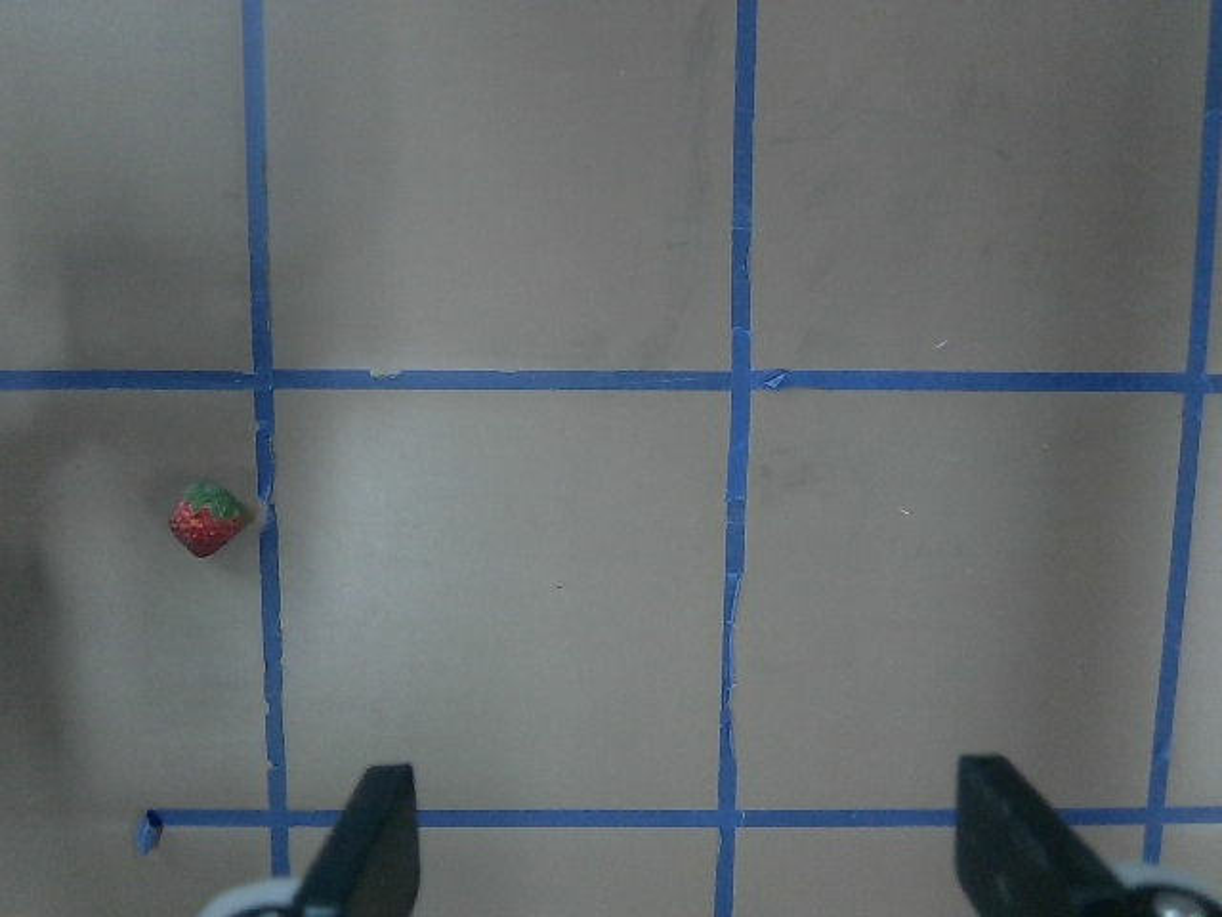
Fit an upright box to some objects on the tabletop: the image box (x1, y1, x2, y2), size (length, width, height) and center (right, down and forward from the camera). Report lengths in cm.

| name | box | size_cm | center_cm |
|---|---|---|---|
| red strawberry | [170, 481, 250, 558] | [3.3, 3.0, 2.9] | [-20.1, 2.9, 44.8] |

